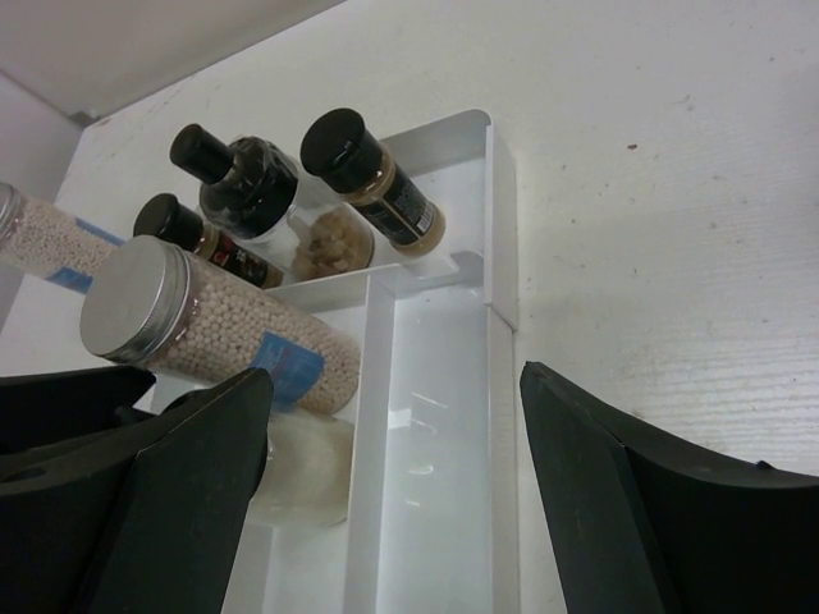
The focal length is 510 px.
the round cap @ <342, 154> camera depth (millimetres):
258
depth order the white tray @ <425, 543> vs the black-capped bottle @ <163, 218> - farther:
black-capped bottle
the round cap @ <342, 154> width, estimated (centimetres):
4.4
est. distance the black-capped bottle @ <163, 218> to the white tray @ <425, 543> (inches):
9.9
